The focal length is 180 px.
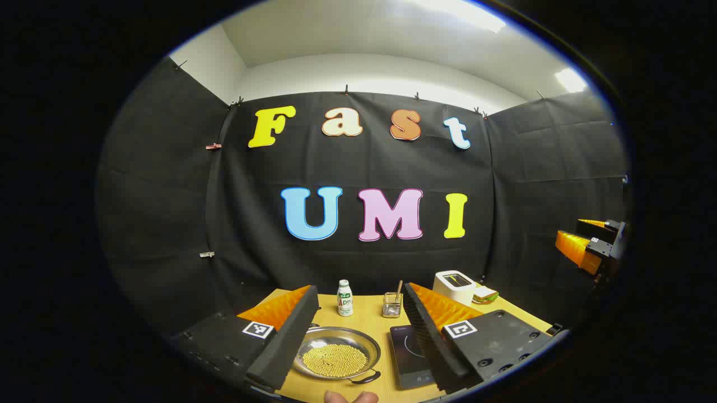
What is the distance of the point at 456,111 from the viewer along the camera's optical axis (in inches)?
40.61

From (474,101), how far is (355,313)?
1.991 m

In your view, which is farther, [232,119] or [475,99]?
[475,99]

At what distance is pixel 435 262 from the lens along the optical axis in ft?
3.095

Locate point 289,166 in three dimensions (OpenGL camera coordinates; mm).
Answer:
(-387, 246, -946)

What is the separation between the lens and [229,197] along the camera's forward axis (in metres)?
0.910

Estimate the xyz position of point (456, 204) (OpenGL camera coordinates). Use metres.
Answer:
(0.592, 0.001, -0.969)

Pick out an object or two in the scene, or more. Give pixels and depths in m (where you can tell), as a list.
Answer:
- stick [399,287]
- shallow silver pot [336,355]
- small bottle [345,298]: 0.639 m
- white toaster [455,285]: 0.575 m
- black induction cooktop [411,352]
- sandwich [485,294]: 0.549 m

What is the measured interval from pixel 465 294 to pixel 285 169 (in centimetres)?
111.8

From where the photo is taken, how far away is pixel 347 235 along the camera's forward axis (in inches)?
36.96

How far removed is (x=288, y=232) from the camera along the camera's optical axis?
919mm

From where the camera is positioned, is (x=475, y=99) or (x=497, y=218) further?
(x=475, y=99)

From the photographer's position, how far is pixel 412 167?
3.206 feet

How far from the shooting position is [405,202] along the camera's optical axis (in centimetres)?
95.7

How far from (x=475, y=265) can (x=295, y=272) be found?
1139 millimetres

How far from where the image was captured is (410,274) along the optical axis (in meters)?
0.934

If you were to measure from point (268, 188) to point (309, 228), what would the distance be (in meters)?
0.356
